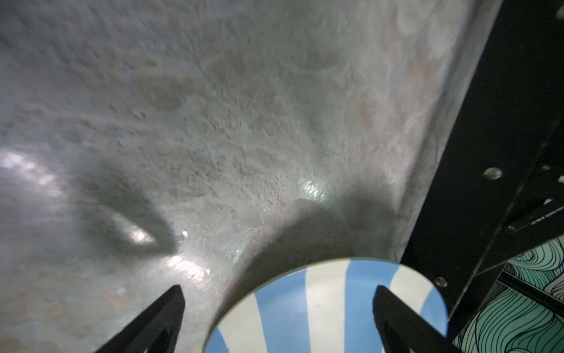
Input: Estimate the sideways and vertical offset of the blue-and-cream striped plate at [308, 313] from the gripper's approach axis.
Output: 0.9 in right, 2.4 in down
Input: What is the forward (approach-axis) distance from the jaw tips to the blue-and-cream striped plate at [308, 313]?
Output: 1.1 in
